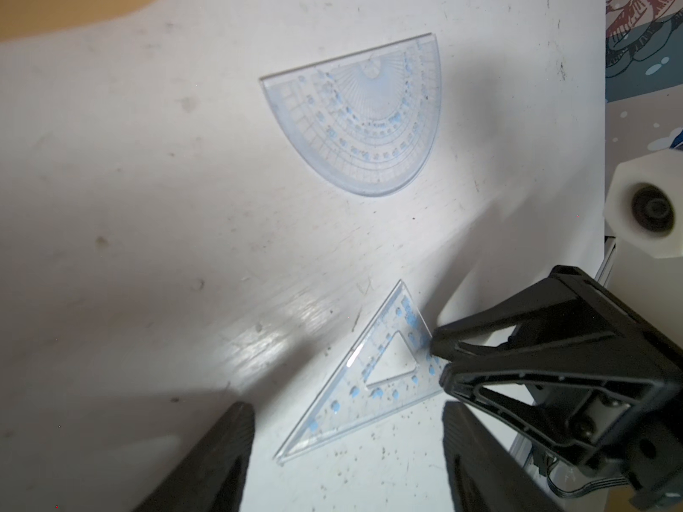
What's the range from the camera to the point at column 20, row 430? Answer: That's 0.068m.
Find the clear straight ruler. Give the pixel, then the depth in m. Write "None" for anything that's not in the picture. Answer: None
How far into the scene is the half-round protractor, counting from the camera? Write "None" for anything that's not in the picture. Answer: Somewhere near 0.123m.
